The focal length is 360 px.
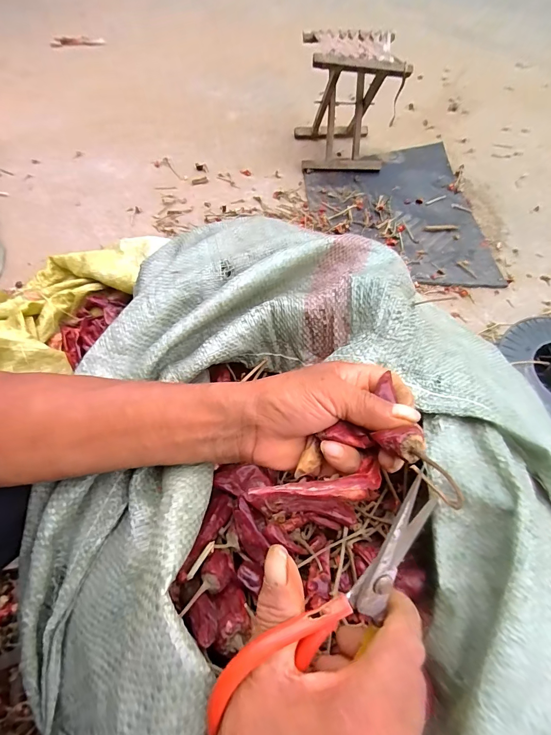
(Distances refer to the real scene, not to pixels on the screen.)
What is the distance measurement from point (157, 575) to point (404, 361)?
0.245 metres

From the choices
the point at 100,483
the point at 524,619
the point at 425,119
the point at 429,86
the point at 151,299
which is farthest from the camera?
the point at 429,86

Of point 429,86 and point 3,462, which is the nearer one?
point 3,462

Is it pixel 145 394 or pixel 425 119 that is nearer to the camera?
pixel 145 394

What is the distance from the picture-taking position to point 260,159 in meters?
1.293

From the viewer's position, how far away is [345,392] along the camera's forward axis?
0.781 feet

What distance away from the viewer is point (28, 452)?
252mm

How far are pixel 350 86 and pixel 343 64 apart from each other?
1.513ft

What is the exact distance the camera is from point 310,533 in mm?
317

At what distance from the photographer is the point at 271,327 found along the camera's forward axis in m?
0.351

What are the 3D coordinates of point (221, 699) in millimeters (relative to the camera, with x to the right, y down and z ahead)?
(-27, 164, 177)

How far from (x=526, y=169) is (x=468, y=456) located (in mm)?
1481

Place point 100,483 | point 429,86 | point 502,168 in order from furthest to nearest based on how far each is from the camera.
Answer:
point 429,86 → point 502,168 → point 100,483

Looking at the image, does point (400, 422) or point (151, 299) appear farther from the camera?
point (151, 299)

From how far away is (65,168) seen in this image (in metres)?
1.199

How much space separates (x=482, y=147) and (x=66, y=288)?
1532 mm

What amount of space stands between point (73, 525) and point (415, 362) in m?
0.327

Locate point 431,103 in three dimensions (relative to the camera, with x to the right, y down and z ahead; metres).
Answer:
(0.667, -1.125, 1.528)

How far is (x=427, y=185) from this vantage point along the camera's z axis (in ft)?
4.165

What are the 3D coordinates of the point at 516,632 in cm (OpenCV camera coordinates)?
(13.3, 14.7, 19.8)

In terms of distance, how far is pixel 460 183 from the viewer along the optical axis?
1281mm

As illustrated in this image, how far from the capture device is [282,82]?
1443mm

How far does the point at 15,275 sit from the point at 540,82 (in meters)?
2.343
